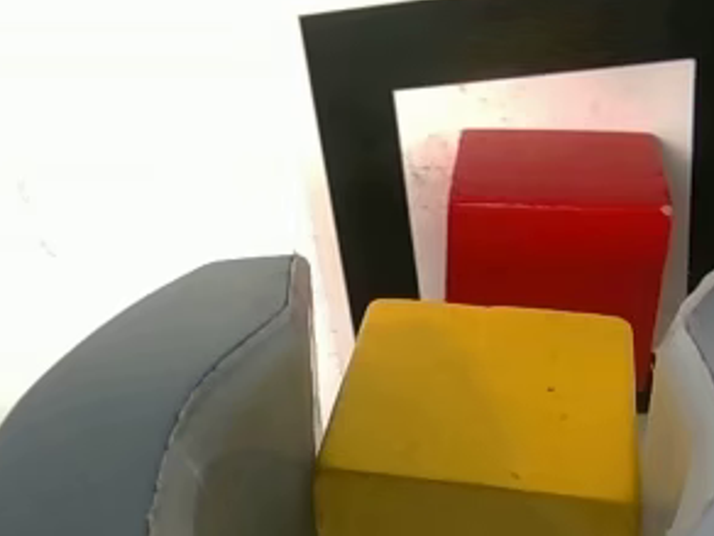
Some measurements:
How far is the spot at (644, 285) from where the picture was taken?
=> Close to 179mm.
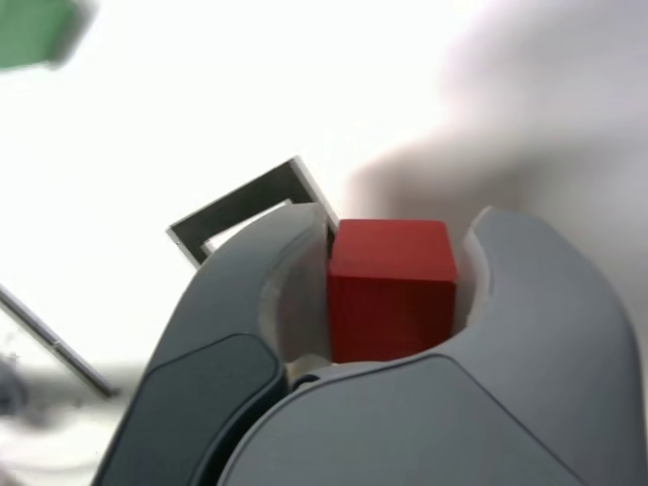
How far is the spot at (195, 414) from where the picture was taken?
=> Close to 63mm.
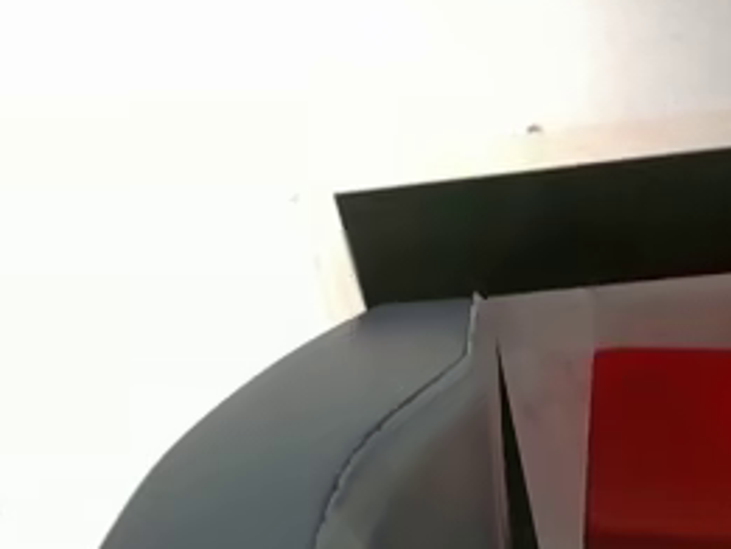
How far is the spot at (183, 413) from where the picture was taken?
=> Close to 177mm.
